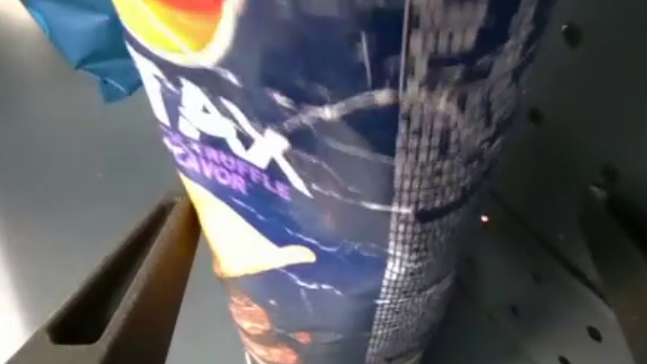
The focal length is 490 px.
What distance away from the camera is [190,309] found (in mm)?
218

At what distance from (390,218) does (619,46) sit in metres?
0.060

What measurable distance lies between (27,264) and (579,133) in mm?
240

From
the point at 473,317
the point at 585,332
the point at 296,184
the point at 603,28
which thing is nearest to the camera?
the point at 296,184

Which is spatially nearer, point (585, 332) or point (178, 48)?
point (178, 48)

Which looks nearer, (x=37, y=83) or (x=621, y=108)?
(x=621, y=108)

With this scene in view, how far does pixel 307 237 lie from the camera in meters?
0.082

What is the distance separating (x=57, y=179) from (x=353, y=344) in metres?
0.223

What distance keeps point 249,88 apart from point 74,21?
0.259 metres

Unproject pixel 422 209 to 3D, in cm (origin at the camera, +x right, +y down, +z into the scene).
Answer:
(1.6, 0.4, 7.7)

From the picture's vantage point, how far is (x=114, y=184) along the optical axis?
27.0 centimetres

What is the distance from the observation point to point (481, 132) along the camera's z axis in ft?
0.232

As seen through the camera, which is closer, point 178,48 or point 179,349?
point 178,48

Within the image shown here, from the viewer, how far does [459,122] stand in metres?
0.066

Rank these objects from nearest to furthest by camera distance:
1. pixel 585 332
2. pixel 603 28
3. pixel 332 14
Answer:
1. pixel 332 14
2. pixel 603 28
3. pixel 585 332

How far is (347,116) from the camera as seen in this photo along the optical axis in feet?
0.202

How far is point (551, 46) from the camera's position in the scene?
108mm

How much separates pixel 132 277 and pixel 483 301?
0.470 feet

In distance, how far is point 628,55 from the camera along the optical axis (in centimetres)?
9.2

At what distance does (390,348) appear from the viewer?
0.118m

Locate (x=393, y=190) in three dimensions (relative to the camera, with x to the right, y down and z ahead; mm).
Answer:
(10, 1, 72)

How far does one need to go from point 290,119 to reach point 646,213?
0.086m

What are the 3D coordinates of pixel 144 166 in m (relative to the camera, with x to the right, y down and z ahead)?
(-0.098, -0.008, 0.278)
